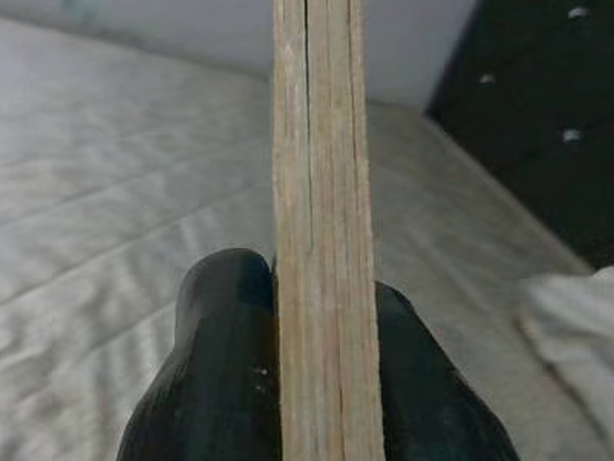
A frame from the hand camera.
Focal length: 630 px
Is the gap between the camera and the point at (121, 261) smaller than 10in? nope
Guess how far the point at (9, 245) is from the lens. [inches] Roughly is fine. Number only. 24
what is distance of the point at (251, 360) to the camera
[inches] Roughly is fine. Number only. 3
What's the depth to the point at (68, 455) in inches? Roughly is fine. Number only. 17
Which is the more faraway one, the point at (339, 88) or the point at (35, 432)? point at (35, 432)
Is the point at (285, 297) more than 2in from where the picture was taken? yep
